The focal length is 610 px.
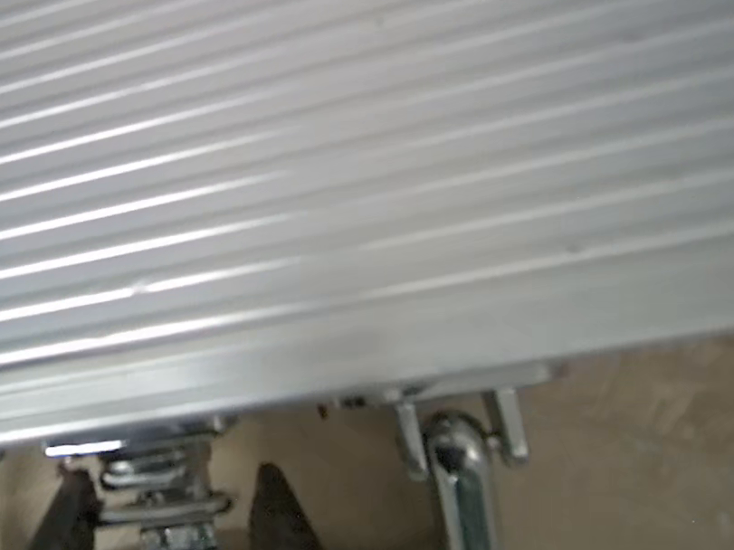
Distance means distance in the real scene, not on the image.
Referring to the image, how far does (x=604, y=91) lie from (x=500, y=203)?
0.019 meters

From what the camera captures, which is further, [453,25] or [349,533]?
[349,533]

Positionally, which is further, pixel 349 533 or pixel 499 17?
pixel 349 533

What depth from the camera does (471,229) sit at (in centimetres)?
8.7

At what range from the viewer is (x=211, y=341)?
0.082 m

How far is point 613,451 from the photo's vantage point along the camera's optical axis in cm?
14.0

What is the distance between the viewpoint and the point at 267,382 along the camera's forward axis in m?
0.083

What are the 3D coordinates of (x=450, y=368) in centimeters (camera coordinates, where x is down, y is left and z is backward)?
(1.0, -0.9, -8.4)

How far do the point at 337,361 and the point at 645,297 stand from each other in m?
0.037

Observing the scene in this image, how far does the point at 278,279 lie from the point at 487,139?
0.107 feet

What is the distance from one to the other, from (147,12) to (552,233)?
0.063 m

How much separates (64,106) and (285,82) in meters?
0.033

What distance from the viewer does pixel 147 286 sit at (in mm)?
81

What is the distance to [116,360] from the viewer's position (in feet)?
0.260

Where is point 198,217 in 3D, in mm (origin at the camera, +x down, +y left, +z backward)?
(-7, 23, -83)

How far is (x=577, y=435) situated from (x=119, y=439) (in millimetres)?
90

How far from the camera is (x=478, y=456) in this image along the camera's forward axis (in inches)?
4.40

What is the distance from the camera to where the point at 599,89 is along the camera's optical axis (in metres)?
0.090

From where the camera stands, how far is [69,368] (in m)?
0.078

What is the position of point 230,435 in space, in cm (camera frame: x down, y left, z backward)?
(3.2, 2.9, -13.3)
